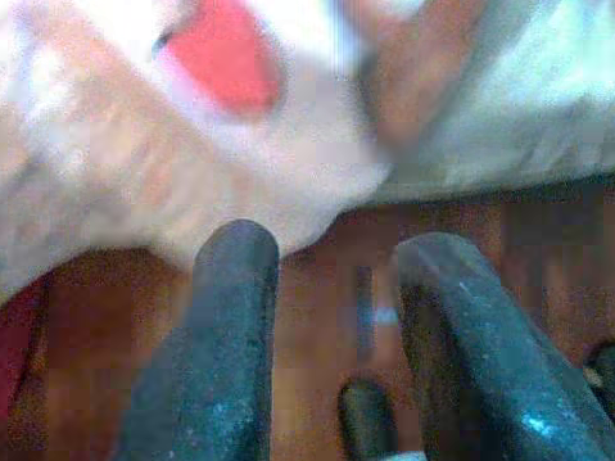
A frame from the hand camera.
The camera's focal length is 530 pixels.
| the spot at pixel column 161, row 49 z distance from camera | 0.254 metres |
| the spot at pixel column 301, row 408 camera distance | 0.670 metres |
| depth to the spot at pixel column 432, row 22 | 0.243 metres |
| front-most of the spot at pixel column 348, row 170, the spot at pixel column 389, row 392 | the spot at pixel column 348, row 170 |
| straight-line distance the spot at pixel column 432, row 22 to the spot at pixel column 571, row 0 | 0.090 metres |
| depth reading for the spot at pixel column 571, row 0 | 0.273 metres |
| the spot at pixel column 506, row 13 depth value | 0.272 metres |
